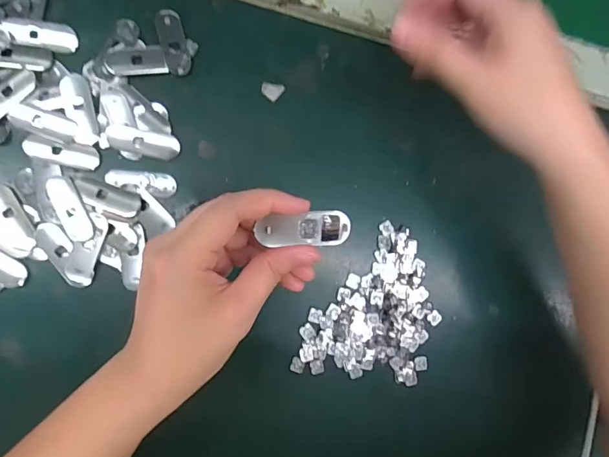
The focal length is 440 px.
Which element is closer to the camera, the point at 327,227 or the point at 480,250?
the point at 327,227

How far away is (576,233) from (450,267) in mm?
108

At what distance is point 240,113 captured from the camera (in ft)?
1.131

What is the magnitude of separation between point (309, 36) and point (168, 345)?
0.260 metres

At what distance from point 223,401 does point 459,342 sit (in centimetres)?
19.3

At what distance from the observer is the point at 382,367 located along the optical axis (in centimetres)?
35.0

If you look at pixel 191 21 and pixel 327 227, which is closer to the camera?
pixel 327 227

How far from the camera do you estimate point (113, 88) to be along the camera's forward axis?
12.89 inches

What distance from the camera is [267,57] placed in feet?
1.147

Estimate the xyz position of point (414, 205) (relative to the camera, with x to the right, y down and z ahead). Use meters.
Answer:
(0.089, -0.019, 0.360)

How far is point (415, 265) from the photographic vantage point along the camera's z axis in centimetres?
35.7

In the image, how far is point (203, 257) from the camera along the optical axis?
0.209 metres

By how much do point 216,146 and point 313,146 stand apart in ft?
0.250

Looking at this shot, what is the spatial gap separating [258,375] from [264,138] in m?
0.183

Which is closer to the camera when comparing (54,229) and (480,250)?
(54,229)

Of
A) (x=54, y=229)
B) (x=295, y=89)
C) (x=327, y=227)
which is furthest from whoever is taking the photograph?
(x=295, y=89)

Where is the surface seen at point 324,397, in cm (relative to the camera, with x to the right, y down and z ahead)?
(1.5, 13.1, 34.4)

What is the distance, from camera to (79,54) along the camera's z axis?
1.067ft

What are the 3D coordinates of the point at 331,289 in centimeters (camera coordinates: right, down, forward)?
(2.2, 4.8, 34.9)

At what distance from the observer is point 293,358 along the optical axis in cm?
34.3

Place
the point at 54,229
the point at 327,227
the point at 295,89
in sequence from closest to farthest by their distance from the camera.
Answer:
1. the point at 327,227
2. the point at 54,229
3. the point at 295,89

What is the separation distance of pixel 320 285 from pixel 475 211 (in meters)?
0.141

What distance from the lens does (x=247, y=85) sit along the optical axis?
34.6cm
